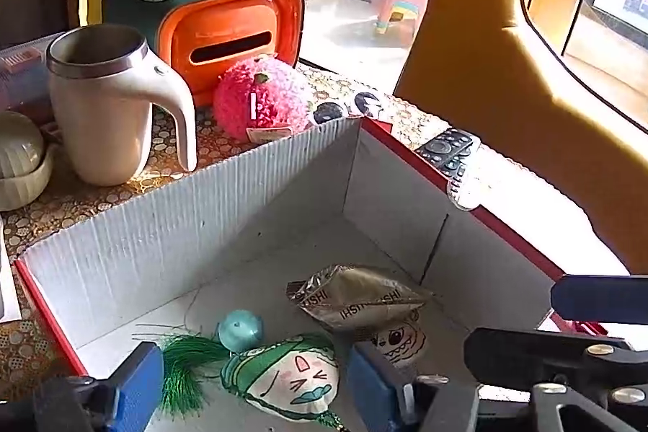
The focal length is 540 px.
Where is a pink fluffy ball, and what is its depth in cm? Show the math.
Location: (280, 90)
Edge pixels: (213, 104), (311, 89)
Span in pixels = sqrt((311 - 213)^2 + (104 - 89)^2) = 99 px
Actual span: about 10.1 cm
Distance = focal length * actual span / span in pixels = 540 * 10.1 / 99 = 55.1 cm
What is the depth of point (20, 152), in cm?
42.8
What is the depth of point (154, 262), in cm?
37.2
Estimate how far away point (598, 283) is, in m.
0.176
